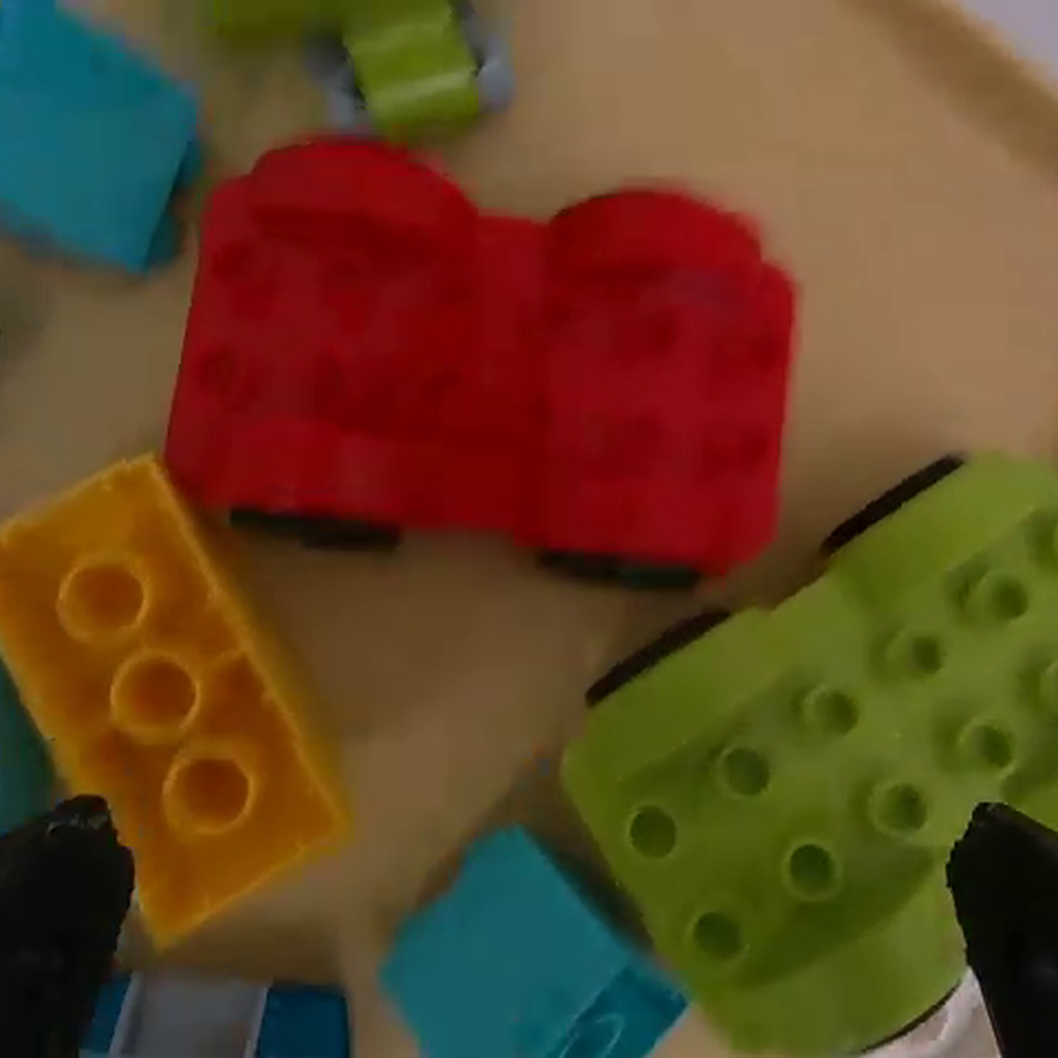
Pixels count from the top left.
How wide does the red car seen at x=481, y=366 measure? Around 5.1 cm across.
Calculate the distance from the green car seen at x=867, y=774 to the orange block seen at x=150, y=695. Around 10.6 cm, point to point.
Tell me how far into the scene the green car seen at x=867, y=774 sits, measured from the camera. 12.3 cm, roughly.
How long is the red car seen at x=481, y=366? Roughly 9.5 cm at its longest.
